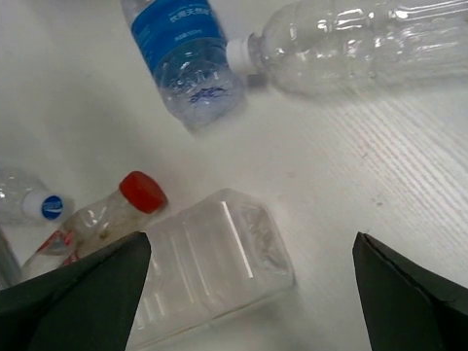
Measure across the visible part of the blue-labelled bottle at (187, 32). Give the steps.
Actual size ≈ 7.4 cm
Edges: (142, 54), (217, 18)
Size in the image = √((217 − 142)² + (54 − 18)²) = 83 px
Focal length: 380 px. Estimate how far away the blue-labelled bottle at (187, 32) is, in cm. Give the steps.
Depth = focal length × actual size / size in the image = 380 × 7.4 / 83 = 33.9 cm
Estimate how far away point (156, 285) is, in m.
0.272
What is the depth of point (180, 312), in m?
0.263
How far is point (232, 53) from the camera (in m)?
0.312
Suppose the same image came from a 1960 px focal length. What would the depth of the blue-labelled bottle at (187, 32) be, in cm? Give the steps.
Depth = focal length × actual size / size in the image = 1960 × 7.4 / 83 = 174.7 cm
